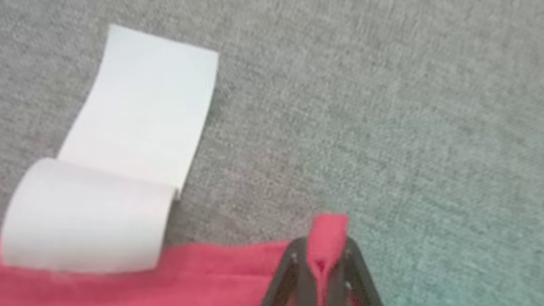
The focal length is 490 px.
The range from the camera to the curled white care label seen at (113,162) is 10.7cm.
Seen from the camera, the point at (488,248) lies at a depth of 10.9cm.
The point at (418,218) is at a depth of 11.0cm.
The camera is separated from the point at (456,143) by 11.8cm.
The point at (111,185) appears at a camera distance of 9.5cm.
